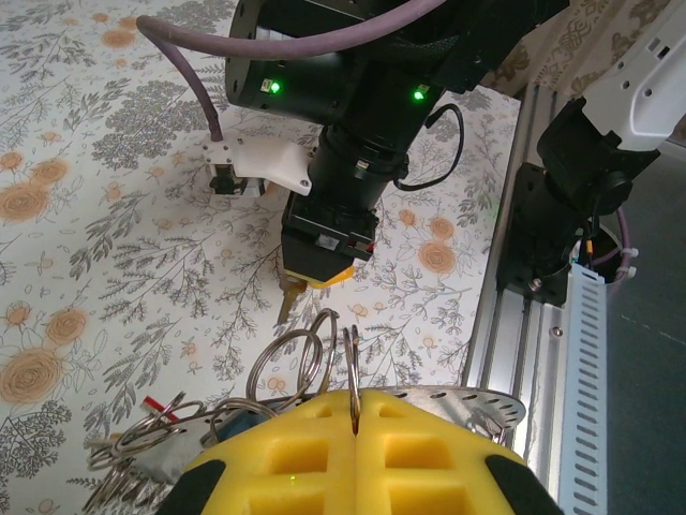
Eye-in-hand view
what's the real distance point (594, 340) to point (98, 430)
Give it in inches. 17.3 in
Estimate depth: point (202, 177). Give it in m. 0.436 m
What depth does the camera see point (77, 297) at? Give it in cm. 34.2 cm
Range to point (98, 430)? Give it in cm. 29.1 cm
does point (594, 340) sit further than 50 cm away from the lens no
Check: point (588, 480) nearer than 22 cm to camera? no
